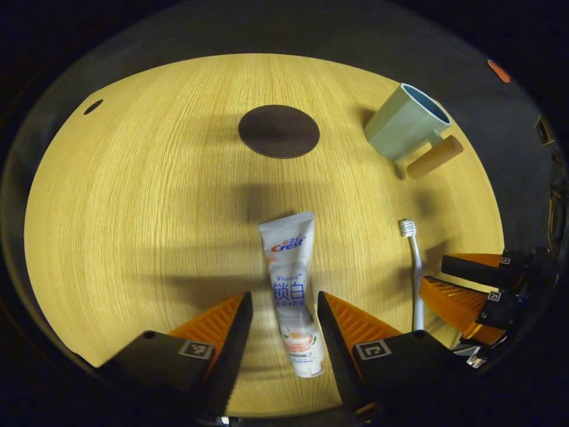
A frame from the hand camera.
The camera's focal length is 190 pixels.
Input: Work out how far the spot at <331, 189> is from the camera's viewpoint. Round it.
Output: 7 in or so.
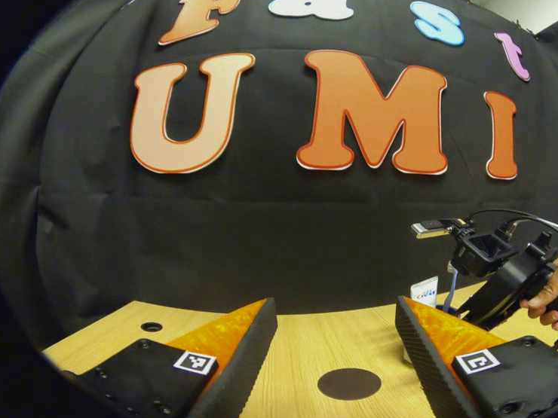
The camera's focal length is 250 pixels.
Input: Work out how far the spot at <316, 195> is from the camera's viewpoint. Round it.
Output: 20 in or so.
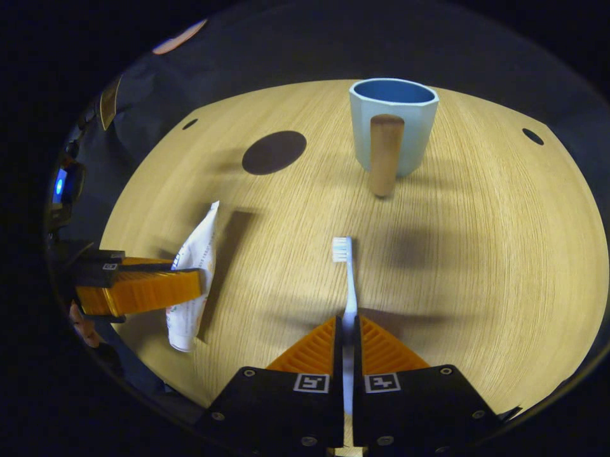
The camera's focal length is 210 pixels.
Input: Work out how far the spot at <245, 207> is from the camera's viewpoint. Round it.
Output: 8 in or so.
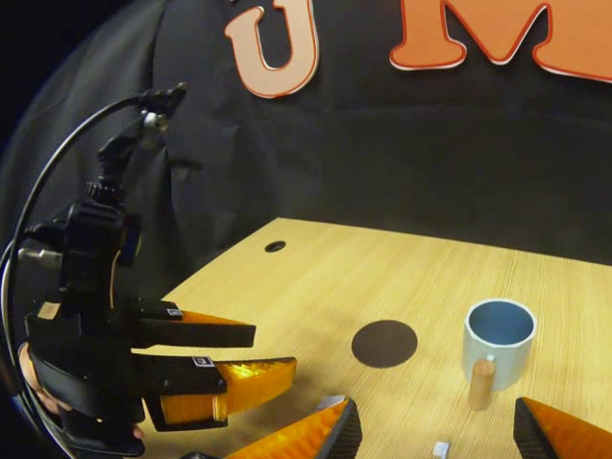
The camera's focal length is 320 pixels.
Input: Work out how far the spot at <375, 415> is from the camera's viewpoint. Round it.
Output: 10 in or so.
